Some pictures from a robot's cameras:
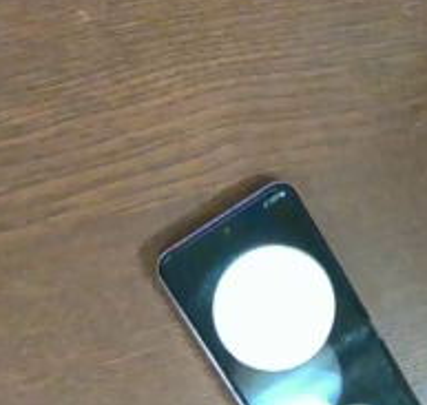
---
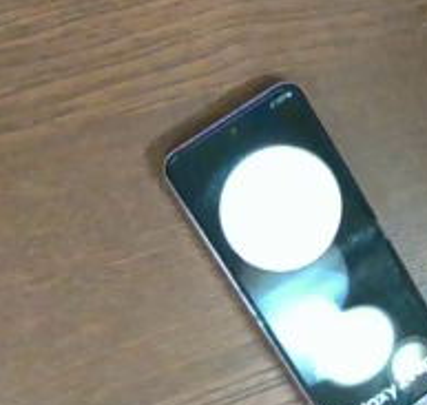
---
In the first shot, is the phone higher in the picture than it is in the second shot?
no
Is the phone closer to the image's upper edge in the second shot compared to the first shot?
yes
